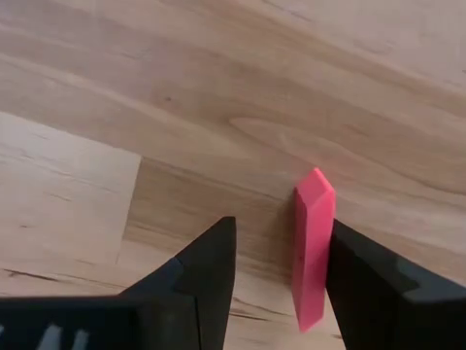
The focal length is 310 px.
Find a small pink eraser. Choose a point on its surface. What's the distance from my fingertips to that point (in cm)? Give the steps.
Where the fingertips would meet: at (281, 228), depth ≈ 10.9 cm
Small pink eraser: at (315, 190), depth ≈ 9.2 cm
Ahead = object depth - fingertip depth = 9.2 - 10.9 = -1.7 cm
Right of the fingertips ≈ 0.8 cm
Down from the fingertips ≈ -1.4 cm
Distance = √(ahead² + right² + down²) = √((-1.7)² + 0.8² + (-1.4)²) = 2.3 cm
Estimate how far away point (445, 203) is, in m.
0.105
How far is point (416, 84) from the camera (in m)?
0.091
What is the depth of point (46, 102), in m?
0.088
